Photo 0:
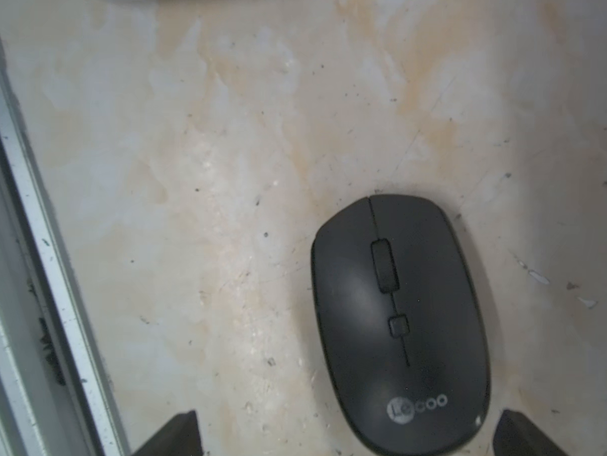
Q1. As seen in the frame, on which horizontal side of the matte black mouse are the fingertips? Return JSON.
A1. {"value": "left"}

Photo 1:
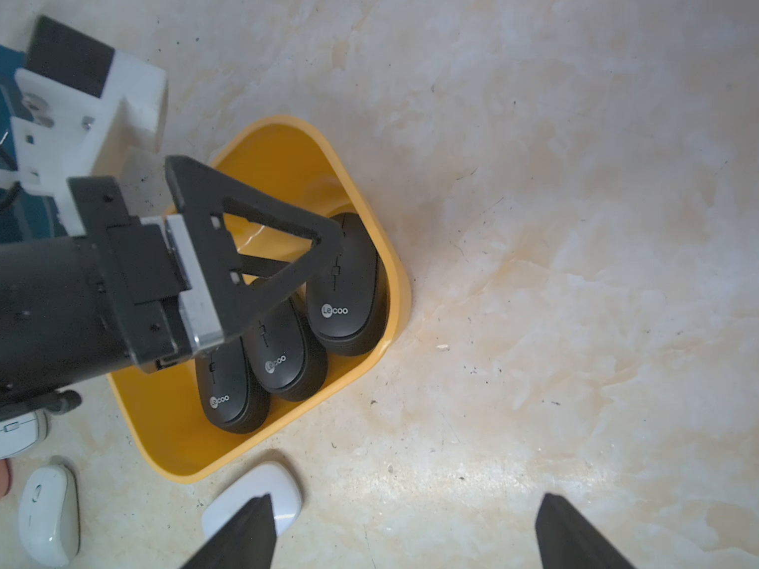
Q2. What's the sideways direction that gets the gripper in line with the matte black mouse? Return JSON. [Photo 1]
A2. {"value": "left"}

